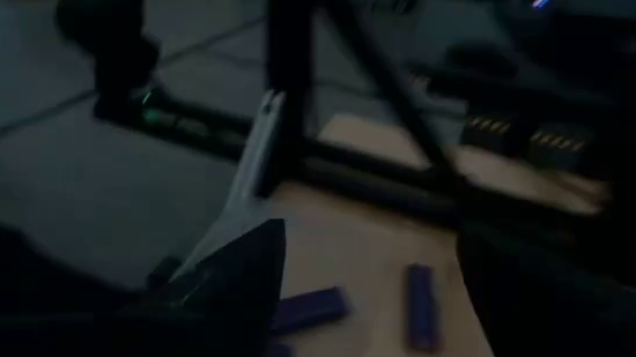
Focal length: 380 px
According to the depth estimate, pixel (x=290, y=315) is 291 millimetres from the camera.
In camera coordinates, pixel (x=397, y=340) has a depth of 297 millimetres.
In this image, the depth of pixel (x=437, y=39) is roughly 714 millimetres.
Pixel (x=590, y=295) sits 62 millimetres from the camera.
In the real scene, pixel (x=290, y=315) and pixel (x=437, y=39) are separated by 620 millimetres, point to point.
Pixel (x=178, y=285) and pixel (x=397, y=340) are 269 millimetres apart.
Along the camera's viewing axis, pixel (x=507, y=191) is 431 millimetres out.
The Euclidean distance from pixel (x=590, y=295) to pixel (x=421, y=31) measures 778 millimetres.
